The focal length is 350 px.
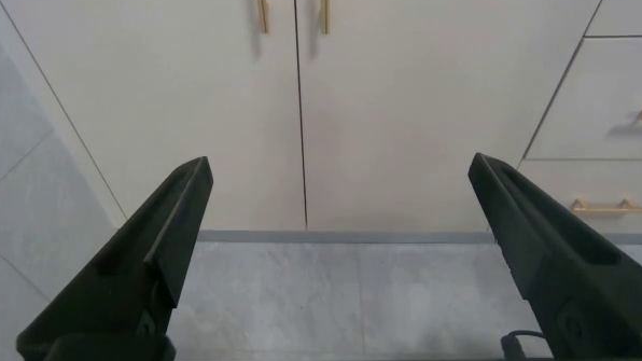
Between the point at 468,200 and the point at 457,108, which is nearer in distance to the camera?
the point at 457,108

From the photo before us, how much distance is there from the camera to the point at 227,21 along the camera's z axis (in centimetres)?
48.9

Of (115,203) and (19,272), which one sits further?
(115,203)

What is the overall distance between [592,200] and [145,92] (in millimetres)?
902

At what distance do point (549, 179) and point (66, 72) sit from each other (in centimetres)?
89.8

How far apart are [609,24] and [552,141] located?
0.206 meters

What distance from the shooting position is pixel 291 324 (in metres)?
0.783

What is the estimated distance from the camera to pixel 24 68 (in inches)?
21.36

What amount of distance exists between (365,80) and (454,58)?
136 mm

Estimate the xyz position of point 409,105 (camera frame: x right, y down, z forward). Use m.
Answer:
(0.149, -0.127, 0.584)

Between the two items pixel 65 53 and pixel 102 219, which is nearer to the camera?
pixel 65 53

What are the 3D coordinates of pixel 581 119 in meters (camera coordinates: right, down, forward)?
(0.448, -0.106, 0.592)

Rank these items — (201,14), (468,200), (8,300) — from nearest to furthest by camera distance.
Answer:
(201,14), (8,300), (468,200)

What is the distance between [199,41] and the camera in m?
0.510

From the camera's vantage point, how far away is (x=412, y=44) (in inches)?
20.13

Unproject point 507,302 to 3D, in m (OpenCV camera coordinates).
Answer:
(0.440, 0.287, 0.811)

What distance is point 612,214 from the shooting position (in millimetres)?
748

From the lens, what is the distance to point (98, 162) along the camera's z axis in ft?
2.229

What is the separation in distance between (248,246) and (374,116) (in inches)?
20.32

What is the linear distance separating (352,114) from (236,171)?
10.31 inches

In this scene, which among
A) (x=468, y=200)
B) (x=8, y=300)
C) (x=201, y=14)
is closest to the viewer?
(x=201, y=14)

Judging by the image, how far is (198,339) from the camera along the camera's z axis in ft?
2.488

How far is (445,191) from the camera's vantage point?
727mm
